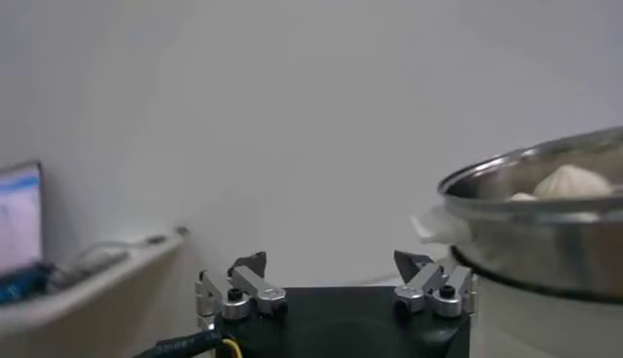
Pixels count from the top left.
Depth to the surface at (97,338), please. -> About 75.6 cm.
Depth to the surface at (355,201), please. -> 66.1 cm from the camera.
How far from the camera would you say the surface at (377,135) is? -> That's 64.1 cm.
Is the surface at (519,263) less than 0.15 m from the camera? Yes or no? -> No.
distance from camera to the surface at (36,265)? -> Approximately 67.8 cm.
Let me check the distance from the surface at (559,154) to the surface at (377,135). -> Roughly 30.6 cm.
